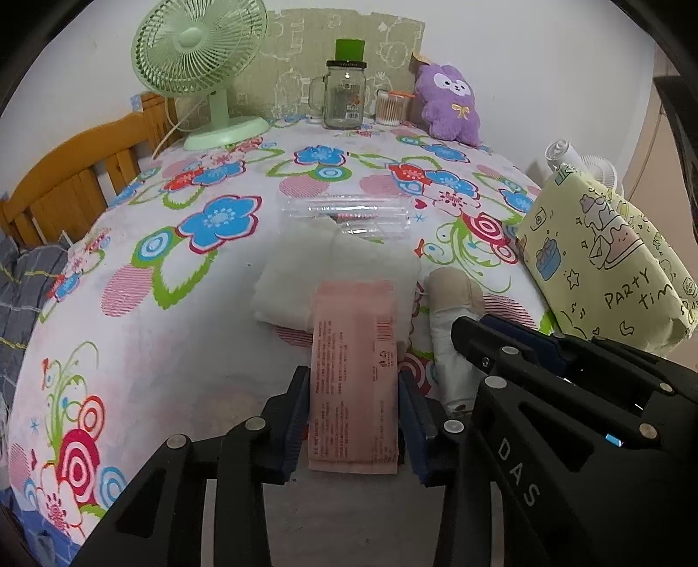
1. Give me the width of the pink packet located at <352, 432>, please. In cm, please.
That'd be about 3.7 centimetres.
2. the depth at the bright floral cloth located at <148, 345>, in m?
Approximately 0.132 metres.
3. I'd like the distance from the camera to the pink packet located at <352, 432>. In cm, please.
Estimated at 10.3 centimetres.
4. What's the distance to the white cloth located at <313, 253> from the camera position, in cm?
Roughly 15.2 centimetres.
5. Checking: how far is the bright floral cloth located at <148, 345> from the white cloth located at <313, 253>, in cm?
It's about 12.1 centimetres.
